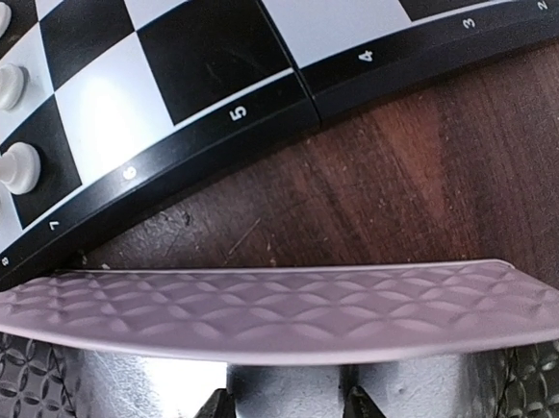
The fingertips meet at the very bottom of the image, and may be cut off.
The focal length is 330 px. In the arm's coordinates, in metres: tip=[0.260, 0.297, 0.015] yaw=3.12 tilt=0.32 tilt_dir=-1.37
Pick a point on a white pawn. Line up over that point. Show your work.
White pawn: at (15, 168)
Where the gripper would land: (288, 398)
Gap right in the picture ≈ -0.075 m
Gap up in the picture ≈ 0.075 m
Picture right, in the arm's axes = (cos(yaw), sin(yaw)) = (cos(3.12), sin(3.12)) = (-1.000, 0.022)
Picture up, in the arm's axes = (-sin(yaw), cos(yaw)) = (-0.022, -1.000)
Move = gap right × picture right + gap up × picture up = -0.075 × (-1.000, 0.022) + 0.075 × (-0.022, -1.000) = (0.073, -0.077) m
Target = tip + move = (0.260, 0.297) + (0.073, -0.077) = (0.333, 0.220) m
Distance to move = √(0.073² + (-0.077)²) = 0.106 m
Lined up to begin with (within 0.02 m)? 0.106 ≥ 0.02, so no
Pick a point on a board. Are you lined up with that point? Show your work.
Board: at (148, 96)
Where the gripper would land: (288, 398)
Gap right in the picture ≈ -0.032 m
Gap up in the picture ≈ 0.090 m
Picture right, in the arm's axes = (cos(yaw), sin(yaw)) = (cos(3.12), sin(3.12)) = (-1.000, 0.022)
Picture up, in the arm's axes = (-sin(yaw), cos(yaw)) = (-0.022, -1.000)
Move = gap right × picture right + gap up × picture up = -0.032 × (-1.000, 0.022) + 0.090 × (-0.022, -1.000) = (0.030, -0.091) m
Target = tip + move = (0.260, 0.297) + (0.030, -0.091) = (0.290, 0.206) m
Distance to move = √(0.030² + (-0.091)²) = 0.096 m
Lined up (within 0.02 m)? 0.096 ≥ 0.02, so no
